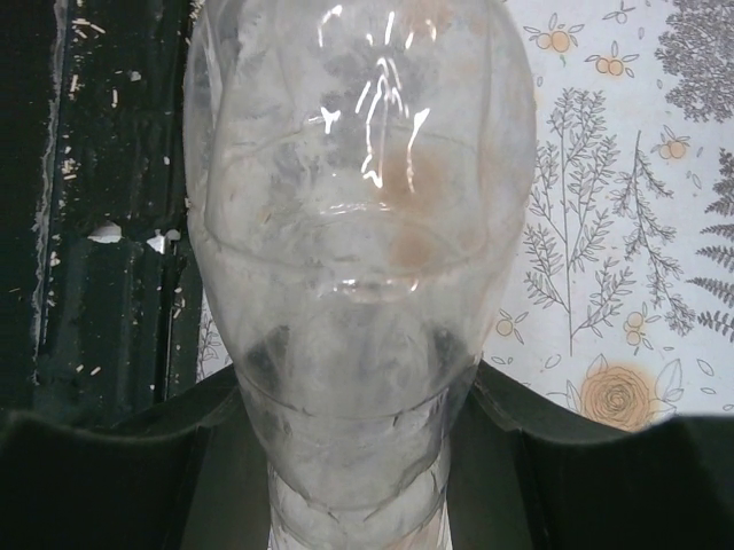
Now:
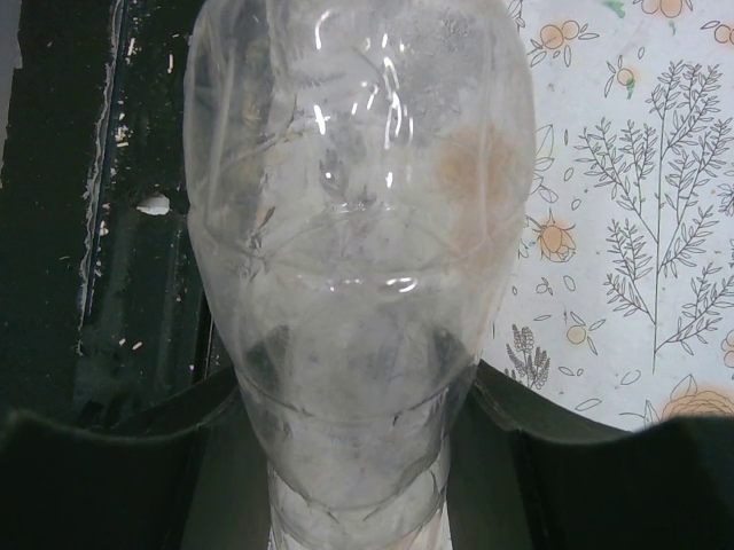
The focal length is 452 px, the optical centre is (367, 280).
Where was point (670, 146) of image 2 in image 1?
[569, 159]
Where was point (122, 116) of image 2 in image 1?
[68, 149]
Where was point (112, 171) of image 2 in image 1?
[61, 203]
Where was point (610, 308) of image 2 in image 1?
[531, 302]
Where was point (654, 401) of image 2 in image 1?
[573, 380]
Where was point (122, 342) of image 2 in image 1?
[79, 368]
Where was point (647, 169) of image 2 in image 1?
[552, 179]
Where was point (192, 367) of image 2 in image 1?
[152, 387]
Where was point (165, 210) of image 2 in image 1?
[117, 238]
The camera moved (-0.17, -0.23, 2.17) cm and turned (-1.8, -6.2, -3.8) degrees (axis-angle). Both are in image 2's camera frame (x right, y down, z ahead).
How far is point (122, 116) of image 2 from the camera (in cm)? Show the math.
Same point in image 1: (68, 149)
Lens distortion: small
Without the rotation = (68, 149) rotated by (1.8, 6.2, 3.8) degrees = (140, 125)
Shift in x = 140 - 122 = 18 px
Pixels from centre = 140 - 367 = -227 px
Depth = (focal length × move right - pixels from centre × move ahead) / shift = (452 × (-0.17) - (-227) × 2.17) / 18 = (-76.84 - (-492.59)) / 18 = 415.75 / 18 = 23.1 cm
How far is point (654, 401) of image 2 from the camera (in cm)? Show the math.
Same point in image 1: (573, 380)
Lens distortion: small
Without the rotation = (573, 380) rotated by (1.8, 6.2, 3.8) degrees = (626, 386)
Shift in x = 626 - 654 = -28 px
Pixels from centre = 626 - 367 = 259 px
Depth = (focal length × move right - pixels from centre × move ahead) / shift = (452 × (-0.17) - 259 × 2.17) / (-28) = (-76.84 - 562.03) / (-28) = -638.87 / (-28) = 22.8 cm
